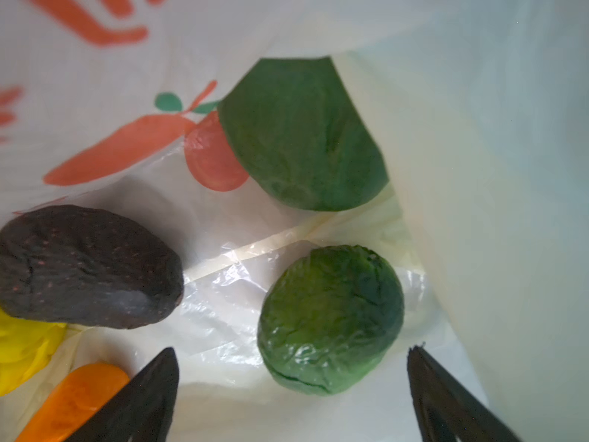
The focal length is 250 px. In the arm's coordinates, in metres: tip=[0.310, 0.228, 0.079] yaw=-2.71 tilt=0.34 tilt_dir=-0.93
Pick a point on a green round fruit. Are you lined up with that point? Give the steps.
Green round fruit: pixel (332, 311)
Going straight down, the gripper lands at: (295, 335)
Gap right in the image ≈ 0.016 m
Gap up in the image ≈ 0.009 m
Image right, in the arm's axes = (cos(yaw), sin(yaw)) = (cos(-2.71), sin(-2.71)) = (-0.908, -0.418)
Image up, in the arm's axes = (-sin(yaw), cos(yaw)) = (0.418, -0.908)
Move = gap right · image right + gap up · image up = 0.016 · (-0.908, -0.418) + 0.009 · (0.418, -0.908) = (-0.011, -0.015) m
Target = tip + move = (0.310, 0.228) + (-0.011, -0.015) = (0.299, 0.213) m
Distance to move = √((-0.011)² + (-0.015)²) = 0.019 m
Lined up (within 0.02 m)? 0.019 < 0.02, so yes
